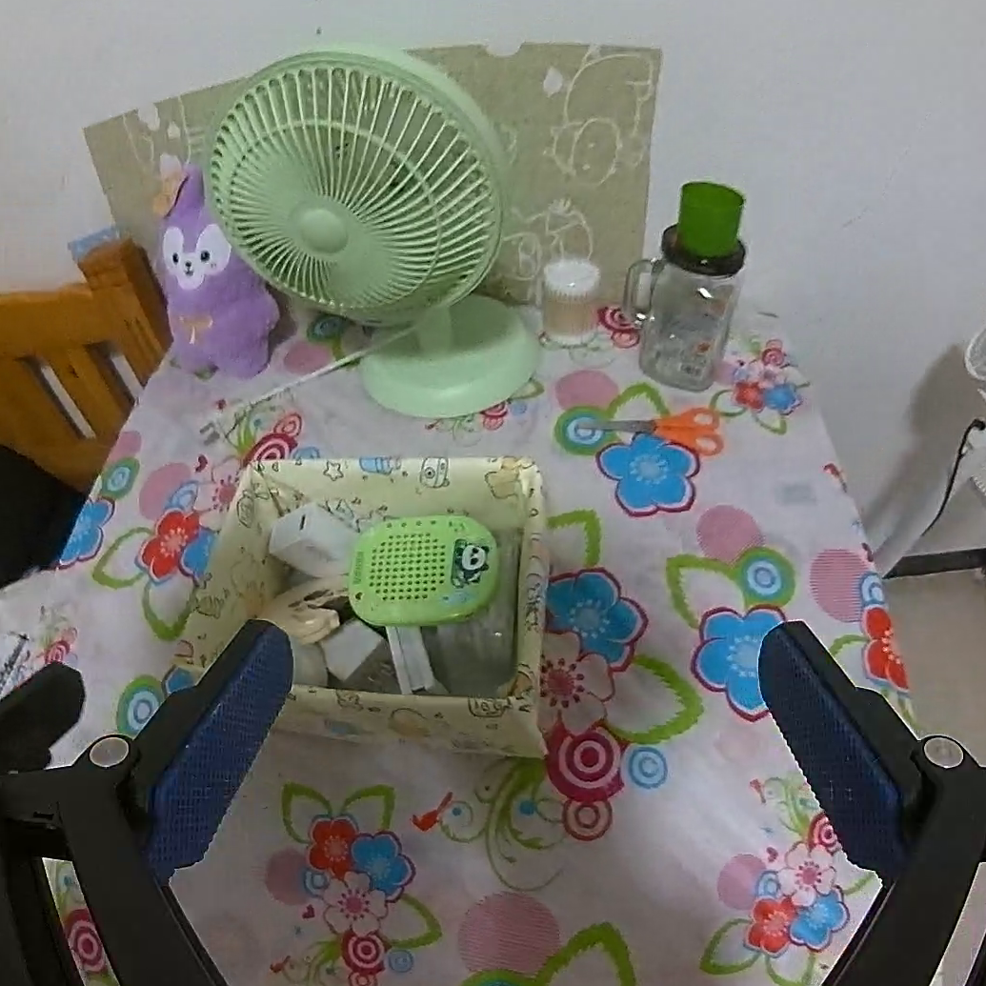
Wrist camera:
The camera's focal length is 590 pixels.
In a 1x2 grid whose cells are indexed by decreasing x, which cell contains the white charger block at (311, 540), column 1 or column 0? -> column 1
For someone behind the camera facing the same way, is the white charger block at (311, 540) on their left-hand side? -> yes
